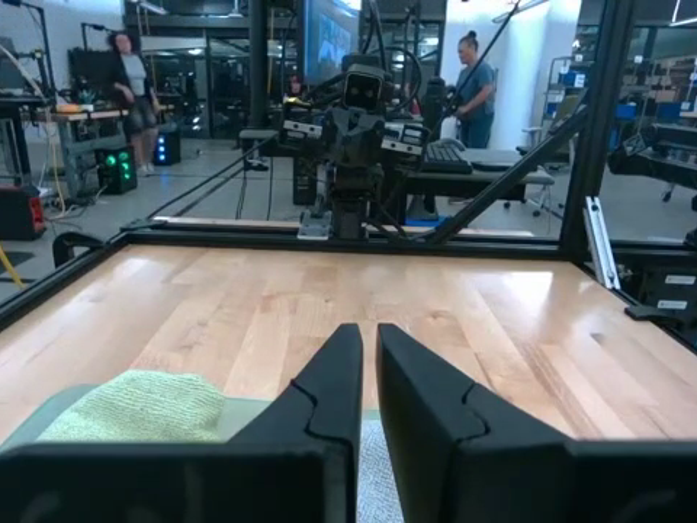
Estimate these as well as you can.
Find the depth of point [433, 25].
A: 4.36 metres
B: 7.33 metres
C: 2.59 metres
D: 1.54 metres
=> A
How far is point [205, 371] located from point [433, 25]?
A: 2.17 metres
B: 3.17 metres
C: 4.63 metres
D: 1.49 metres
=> C
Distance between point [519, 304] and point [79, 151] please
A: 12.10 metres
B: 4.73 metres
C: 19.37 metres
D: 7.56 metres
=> B
